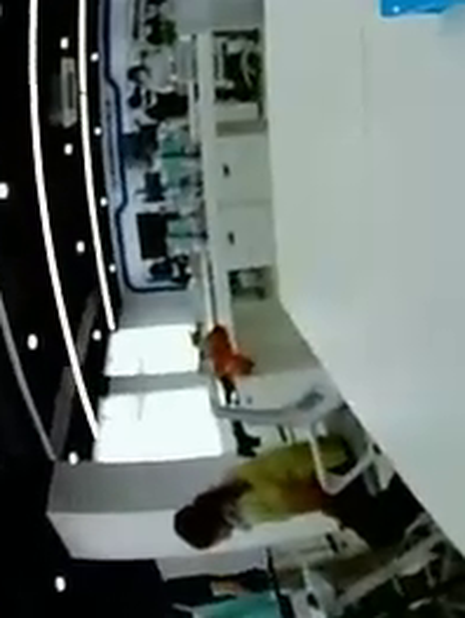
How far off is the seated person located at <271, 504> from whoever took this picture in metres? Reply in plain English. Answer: I'd say 1.87m.
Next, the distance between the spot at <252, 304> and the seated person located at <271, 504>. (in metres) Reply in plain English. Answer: Looks like 2.17m.
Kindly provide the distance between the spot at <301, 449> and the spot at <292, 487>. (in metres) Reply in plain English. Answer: Roughly 0.18m in a straight line.
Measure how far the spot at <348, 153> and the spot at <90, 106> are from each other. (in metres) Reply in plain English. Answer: 5.01m
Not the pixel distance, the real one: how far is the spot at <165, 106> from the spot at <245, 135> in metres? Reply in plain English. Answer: Roughly 2.44m in a straight line.
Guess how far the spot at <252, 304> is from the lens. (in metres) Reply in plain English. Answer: It's roughly 3.87m from the lens.
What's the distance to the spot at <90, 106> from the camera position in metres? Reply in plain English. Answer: It's roughly 4.94m from the lens.
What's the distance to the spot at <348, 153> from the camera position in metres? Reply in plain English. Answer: I'd say 0.63m.
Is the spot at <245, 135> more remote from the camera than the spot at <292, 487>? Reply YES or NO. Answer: YES.
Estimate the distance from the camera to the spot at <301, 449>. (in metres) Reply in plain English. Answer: That's 1.99m.
